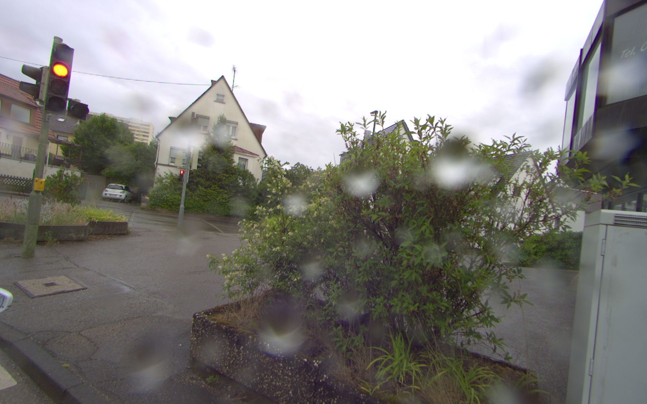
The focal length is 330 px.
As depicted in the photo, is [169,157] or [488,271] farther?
[169,157]

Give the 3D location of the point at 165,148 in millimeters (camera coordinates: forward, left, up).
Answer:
(26191, 12527, 4770)

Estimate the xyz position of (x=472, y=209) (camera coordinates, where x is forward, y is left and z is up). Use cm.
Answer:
(195, -86, 1)

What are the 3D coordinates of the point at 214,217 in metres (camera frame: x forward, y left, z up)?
(24.50, 8.16, -0.47)

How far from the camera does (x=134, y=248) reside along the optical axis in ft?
23.6

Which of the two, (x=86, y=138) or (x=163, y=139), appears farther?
(x=86, y=138)

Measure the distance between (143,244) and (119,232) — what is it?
1.19 meters

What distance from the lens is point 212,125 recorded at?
27.2 meters

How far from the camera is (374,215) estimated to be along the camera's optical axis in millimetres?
2145

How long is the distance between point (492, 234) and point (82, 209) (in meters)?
9.11

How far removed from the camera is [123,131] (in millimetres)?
38766

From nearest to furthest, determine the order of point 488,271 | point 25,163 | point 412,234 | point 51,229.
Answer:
point 412,234
point 488,271
point 51,229
point 25,163

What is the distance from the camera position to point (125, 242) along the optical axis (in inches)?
309

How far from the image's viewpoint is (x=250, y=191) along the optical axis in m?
25.5

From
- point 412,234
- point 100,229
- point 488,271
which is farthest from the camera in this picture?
point 100,229

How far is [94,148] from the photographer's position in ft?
118

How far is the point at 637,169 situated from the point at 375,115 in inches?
394

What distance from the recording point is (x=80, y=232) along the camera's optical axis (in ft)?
23.0

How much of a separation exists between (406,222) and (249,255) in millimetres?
6367

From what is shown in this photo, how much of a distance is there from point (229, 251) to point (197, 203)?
1709 cm

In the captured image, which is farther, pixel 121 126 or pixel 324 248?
pixel 121 126

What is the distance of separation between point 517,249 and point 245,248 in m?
7.87

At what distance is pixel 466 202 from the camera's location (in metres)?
2.02
